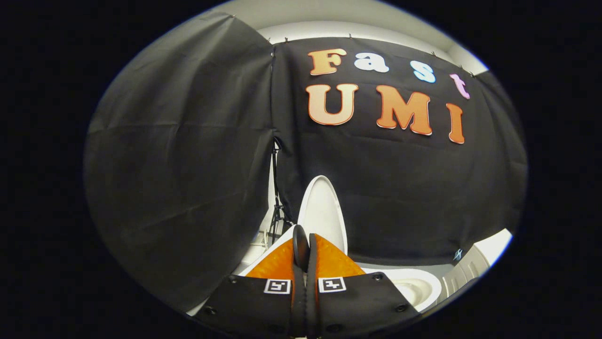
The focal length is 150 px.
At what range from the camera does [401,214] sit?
3.175 ft

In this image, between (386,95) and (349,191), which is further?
(349,191)

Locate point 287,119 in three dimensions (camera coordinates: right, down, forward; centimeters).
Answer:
(-14.0, -47.2, 112.9)

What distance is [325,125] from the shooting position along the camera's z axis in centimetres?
105.8

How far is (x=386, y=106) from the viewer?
831 mm

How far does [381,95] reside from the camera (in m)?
0.821

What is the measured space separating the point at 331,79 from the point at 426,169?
1022 mm

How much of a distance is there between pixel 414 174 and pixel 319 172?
0.724 metres

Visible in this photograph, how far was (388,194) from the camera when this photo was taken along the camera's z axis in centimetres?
98.0

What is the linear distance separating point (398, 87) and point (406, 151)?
1.751 feet

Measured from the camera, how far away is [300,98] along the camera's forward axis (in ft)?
3.515

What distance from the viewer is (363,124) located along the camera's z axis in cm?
93.6

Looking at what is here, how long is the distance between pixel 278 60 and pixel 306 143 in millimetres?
912

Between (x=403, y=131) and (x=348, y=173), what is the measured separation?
1.754ft

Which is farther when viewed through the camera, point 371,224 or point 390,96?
point 371,224

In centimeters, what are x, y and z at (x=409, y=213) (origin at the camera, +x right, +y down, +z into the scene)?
(82.0, 37.3, 93.5)

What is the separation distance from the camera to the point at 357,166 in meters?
1.032

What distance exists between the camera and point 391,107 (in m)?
0.819

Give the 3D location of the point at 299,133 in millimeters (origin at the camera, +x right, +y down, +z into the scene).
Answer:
(-44, -351, 1173)

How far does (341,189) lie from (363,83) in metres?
0.936
